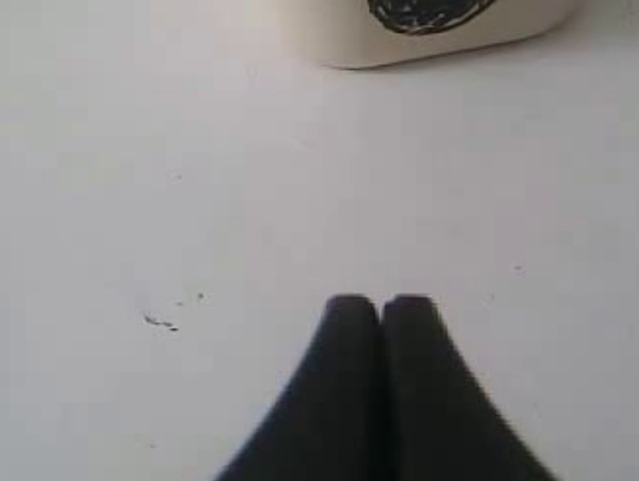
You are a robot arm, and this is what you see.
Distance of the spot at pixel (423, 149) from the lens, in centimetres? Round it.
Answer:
around 39 centimetres
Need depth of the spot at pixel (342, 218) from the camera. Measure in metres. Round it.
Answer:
around 0.36 metres
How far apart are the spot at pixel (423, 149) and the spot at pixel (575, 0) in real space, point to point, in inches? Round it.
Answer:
around 5 inches
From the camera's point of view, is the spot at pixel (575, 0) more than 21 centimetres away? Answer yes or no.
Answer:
yes
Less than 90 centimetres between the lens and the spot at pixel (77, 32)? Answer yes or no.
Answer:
yes
